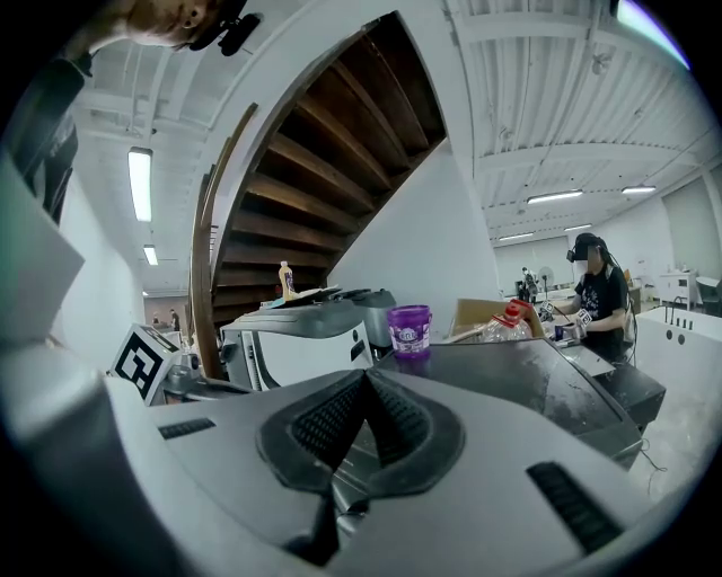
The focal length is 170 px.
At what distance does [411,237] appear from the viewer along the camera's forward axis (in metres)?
1.583

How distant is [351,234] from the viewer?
185.1 centimetres

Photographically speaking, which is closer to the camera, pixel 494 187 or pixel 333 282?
pixel 333 282

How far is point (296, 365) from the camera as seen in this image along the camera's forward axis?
0.524 m

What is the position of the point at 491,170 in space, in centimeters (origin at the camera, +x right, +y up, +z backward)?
(162.9, 151.0, -168.4)

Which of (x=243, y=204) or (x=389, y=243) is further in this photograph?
(x=389, y=243)

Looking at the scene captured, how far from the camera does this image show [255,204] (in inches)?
38.27

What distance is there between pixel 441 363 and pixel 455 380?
111 millimetres

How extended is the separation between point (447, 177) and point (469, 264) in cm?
86.9

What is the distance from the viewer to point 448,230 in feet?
4.705

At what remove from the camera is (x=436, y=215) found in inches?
57.94

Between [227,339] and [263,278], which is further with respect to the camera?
[263,278]

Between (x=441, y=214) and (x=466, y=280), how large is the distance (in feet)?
2.109

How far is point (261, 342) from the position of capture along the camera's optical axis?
0.550m

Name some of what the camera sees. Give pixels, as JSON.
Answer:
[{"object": "person", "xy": [592, 287]}]

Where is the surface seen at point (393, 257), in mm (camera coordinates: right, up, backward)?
(265, 284, -1671)

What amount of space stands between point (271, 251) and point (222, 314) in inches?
33.29

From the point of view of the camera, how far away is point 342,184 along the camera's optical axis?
122.7 centimetres
